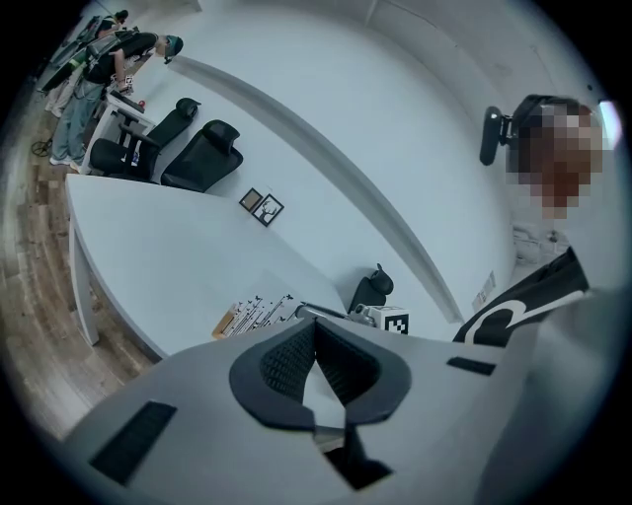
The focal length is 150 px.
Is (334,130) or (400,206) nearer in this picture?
(334,130)

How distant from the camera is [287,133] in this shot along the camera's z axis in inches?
34.67

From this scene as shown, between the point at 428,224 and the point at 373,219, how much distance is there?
1.358 ft

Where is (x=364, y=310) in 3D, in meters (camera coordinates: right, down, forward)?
(0.091, 0.110, 0.258)

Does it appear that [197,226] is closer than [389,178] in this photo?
Yes

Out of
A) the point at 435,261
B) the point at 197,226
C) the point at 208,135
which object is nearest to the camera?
the point at 197,226

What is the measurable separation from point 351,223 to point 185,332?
1042 mm

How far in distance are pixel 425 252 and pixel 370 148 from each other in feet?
2.782

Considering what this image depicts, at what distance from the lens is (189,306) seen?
199mm

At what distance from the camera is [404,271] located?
116.3 centimetres

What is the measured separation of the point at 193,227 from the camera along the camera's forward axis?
1.241 ft

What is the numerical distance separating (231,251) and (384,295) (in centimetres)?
111.1

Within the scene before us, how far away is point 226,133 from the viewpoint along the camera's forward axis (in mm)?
725

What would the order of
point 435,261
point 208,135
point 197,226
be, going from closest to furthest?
point 197,226 → point 208,135 → point 435,261

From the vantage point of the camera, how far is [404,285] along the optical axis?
119.4 cm

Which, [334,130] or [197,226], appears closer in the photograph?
[197,226]

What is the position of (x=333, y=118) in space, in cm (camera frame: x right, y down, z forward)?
(11.0, -82.9, 75.3)

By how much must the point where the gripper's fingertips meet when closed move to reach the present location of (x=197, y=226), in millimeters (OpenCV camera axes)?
(-386, -132, 294)

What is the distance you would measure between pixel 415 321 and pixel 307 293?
4.503 feet

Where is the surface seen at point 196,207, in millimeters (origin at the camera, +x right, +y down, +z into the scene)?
(-458, -165, 471)

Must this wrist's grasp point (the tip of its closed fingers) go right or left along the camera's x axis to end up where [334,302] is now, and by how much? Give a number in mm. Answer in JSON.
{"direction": "right", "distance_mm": 93}

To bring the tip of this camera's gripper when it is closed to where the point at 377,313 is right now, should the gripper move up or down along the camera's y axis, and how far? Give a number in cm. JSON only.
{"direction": "down", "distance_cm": 4.8}

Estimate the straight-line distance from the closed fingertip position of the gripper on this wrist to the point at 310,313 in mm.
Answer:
118

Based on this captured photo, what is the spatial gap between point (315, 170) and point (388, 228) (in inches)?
26.95

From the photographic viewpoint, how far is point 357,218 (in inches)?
40.94

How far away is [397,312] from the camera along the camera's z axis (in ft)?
0.688

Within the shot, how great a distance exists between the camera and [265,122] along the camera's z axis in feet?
2.781
